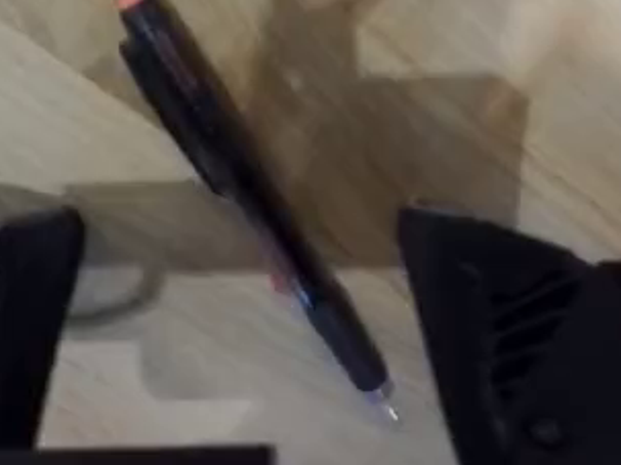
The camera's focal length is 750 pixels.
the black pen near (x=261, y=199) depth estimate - 19.7 cm
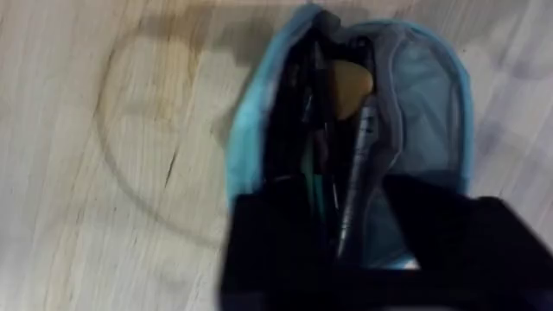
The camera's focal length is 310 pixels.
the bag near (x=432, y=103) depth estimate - 17.5 cm
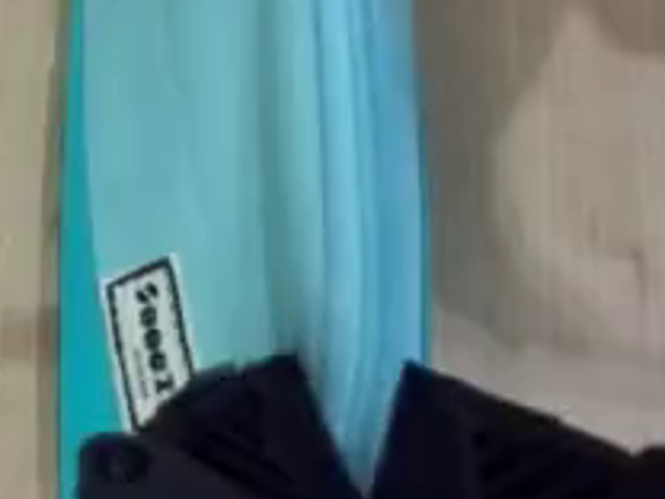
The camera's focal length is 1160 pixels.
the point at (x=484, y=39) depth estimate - 33.7 cm
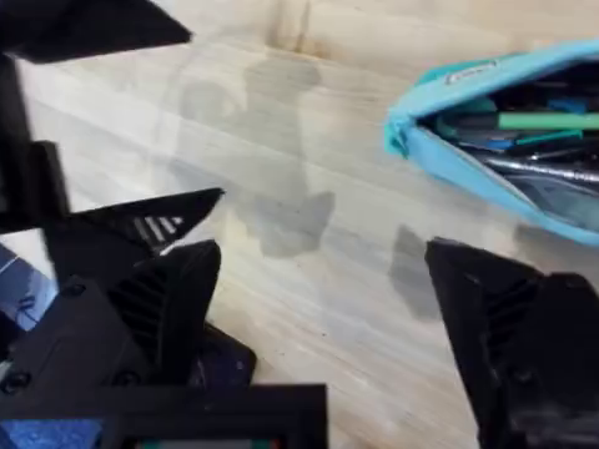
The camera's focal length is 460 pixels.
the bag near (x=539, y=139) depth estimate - 28.1 cm
